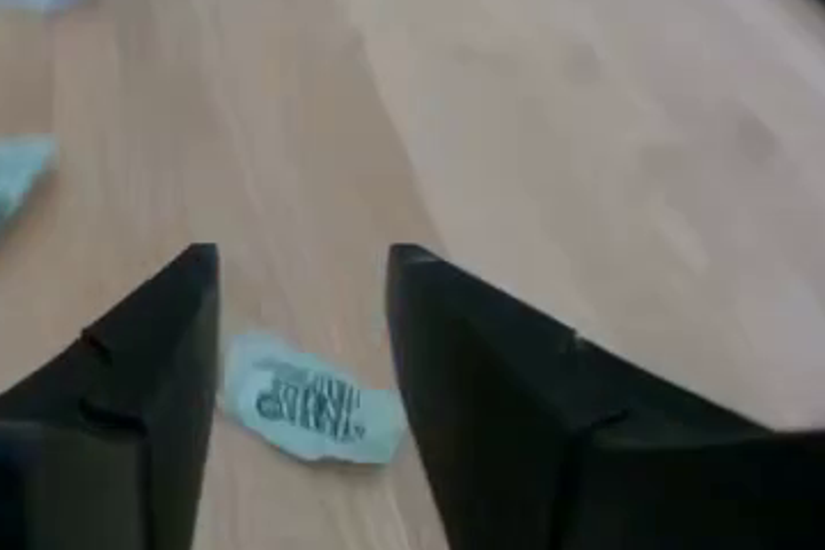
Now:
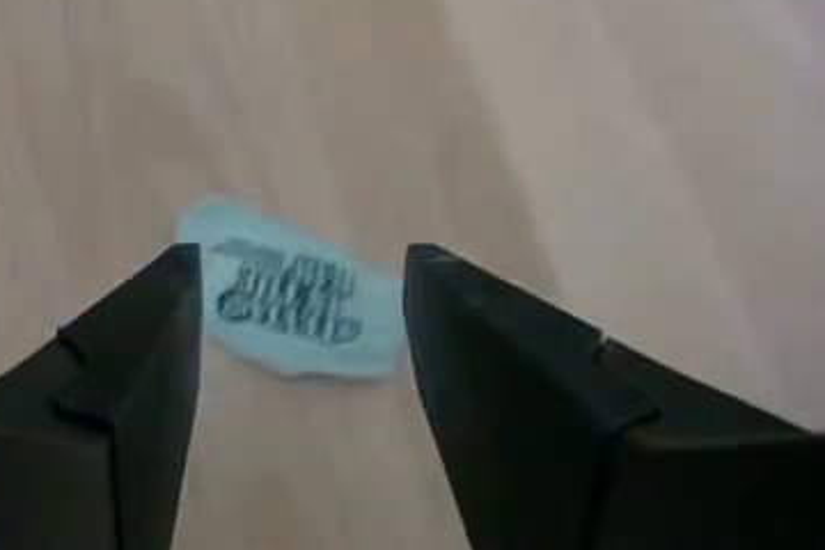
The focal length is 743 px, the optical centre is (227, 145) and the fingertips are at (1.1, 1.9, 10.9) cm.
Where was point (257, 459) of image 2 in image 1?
[282, 529]
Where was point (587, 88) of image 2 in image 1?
[533, 268]
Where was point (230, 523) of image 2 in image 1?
out of view
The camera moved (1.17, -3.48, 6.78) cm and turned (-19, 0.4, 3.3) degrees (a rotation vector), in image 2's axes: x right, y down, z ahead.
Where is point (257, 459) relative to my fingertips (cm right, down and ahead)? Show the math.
Match in image 1: (282, 529)
Lens distortion: small
Corrected for the turn = (282, 529) rotated by (19, -0.4, -3.3) degrees = (285, 251)
Shift in y = 251 - 459 = -208 px
Pixels from centre = 251 - 145 = 106 px
Depth = (focal length × move down - pixels from centre × move ahead) / shift = (743 × (-3.48) - 106 × 6.78) / (-208) = (-2585.64 - 718.68) / (-208) = -3304.32 / (-208) = 15.9 cm
Right of the camera = (x - centre x) × depth / focal length = (257 - 227) × 15.9 / 743 = 0.6 cm
Down from the camera = (y - centre y) × depth / focal length = (459 - 145) × 15.9 / 743 = 6.7 cm
Offset = (right, down, depth) - fingertips = (0.6, 6.7, 15.9) - (1.1, 1.9, 10.9) = (-0.5, 4.8, 5.0) cm
Between the fingers? no
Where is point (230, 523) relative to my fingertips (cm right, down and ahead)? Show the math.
Match in image 1: out of view, so can't triangulate
Estimated depth ≈ 15.1 cm
Right of the camera = (x - centre x) × depth / focal length = (230 - 227) × 15.1 / 743 = 0.1 cm
Down from the camera = (y - centre y) × depth / focal length = (523 - 145) × 15.1 / 743 = 7.7 cm
Offset = (right, down, depth) - fingertips = (0.1, 7.7, 15.1) - (1.1, 1.9, 10.9) = (-1.0, 5.8, 4.2) cm
Between the fingers? no
